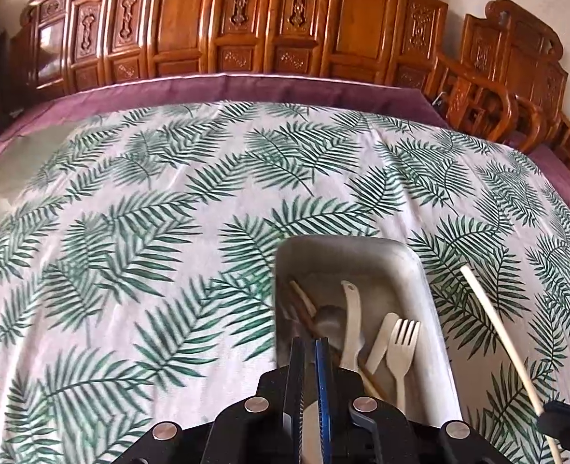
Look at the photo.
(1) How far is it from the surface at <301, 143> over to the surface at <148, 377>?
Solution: about 0.380 m
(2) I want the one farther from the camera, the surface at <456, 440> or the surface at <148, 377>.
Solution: the surface at <148, 377>
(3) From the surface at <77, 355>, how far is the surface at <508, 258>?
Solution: about 0.514 m
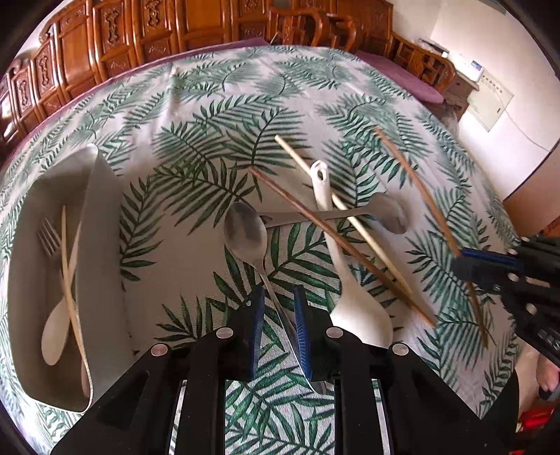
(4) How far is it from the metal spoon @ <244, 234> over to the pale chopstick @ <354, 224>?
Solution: about 0.089 m
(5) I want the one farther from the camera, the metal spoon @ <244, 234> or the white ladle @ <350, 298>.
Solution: the metal spoon
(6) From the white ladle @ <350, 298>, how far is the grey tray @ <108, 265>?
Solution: about 0.169 m
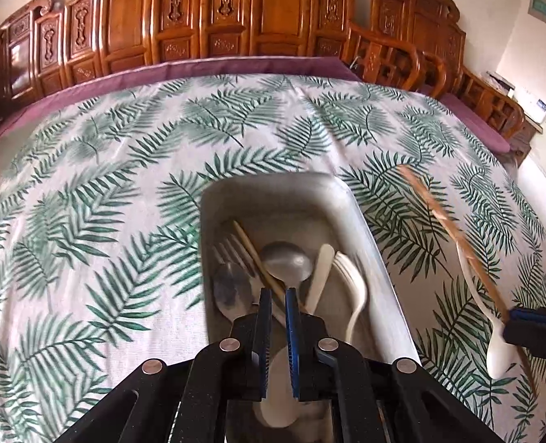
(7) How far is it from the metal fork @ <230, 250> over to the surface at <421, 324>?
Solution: about 0.187 m
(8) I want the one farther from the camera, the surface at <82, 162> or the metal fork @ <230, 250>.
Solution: the surface at <82, 162>
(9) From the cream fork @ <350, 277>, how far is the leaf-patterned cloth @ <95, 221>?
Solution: about 0.264 m
